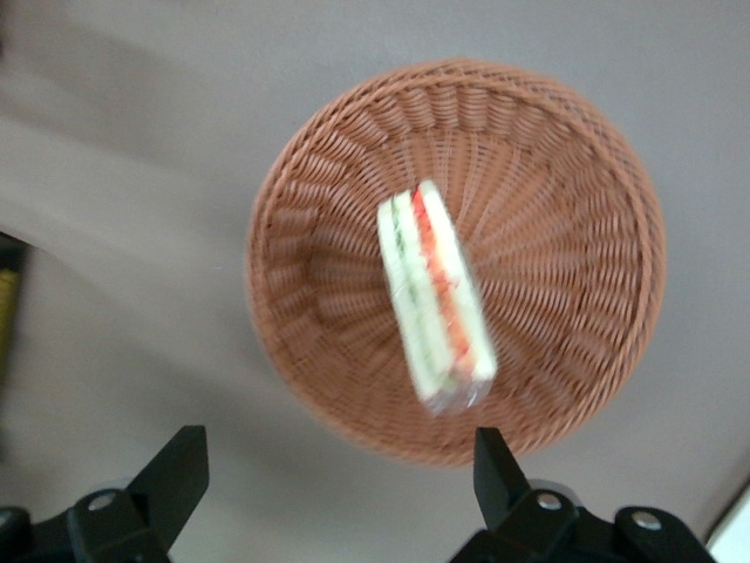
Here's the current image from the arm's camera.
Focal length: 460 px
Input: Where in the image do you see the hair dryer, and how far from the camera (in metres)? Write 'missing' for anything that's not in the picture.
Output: missing
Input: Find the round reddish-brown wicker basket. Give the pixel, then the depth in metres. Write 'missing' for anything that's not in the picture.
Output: (563, 176), 0.330 meters
